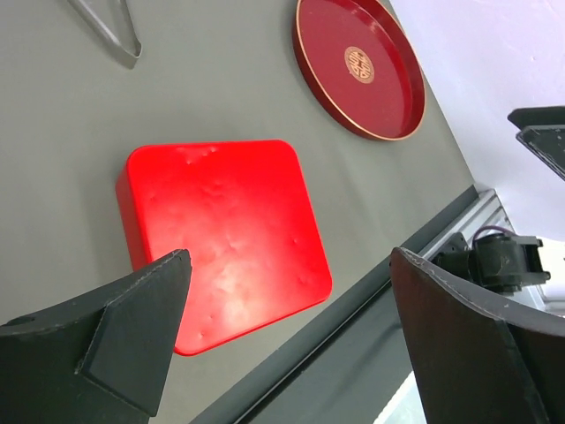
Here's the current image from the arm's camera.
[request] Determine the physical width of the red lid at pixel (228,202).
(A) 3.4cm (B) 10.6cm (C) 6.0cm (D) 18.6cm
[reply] D
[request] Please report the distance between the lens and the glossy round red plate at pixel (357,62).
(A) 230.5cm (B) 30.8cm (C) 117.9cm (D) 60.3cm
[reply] D
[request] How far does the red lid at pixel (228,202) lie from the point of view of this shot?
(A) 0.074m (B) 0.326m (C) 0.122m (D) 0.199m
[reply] B
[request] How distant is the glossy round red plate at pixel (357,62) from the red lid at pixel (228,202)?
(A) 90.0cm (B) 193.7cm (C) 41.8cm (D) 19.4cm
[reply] C
